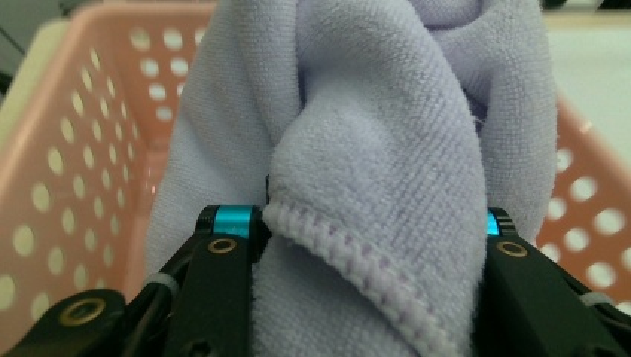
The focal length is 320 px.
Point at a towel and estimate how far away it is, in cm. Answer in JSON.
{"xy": [375, 100], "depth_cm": 7.2}
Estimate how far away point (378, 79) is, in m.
0.072
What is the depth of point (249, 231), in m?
0.082
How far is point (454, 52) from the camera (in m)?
0.087
